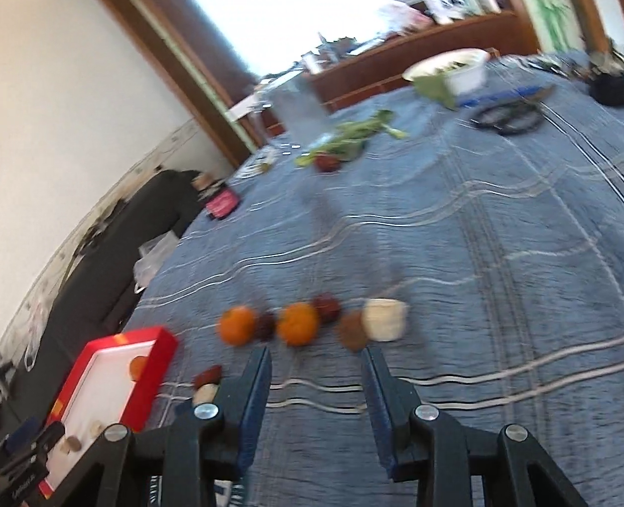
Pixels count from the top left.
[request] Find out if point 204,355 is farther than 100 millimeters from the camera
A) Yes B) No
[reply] A
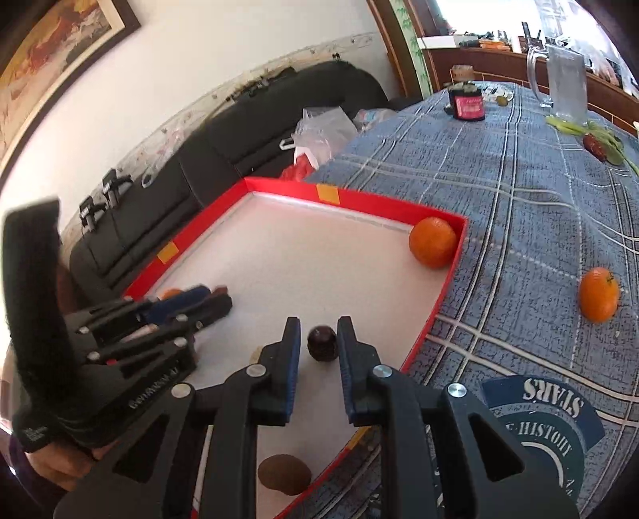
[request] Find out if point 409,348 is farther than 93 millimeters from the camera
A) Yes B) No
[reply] A
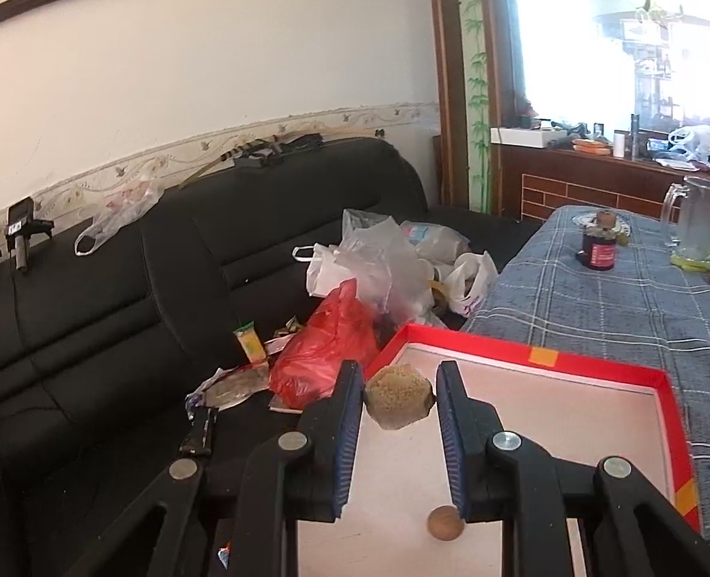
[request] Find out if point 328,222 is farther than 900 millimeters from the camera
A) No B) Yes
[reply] B
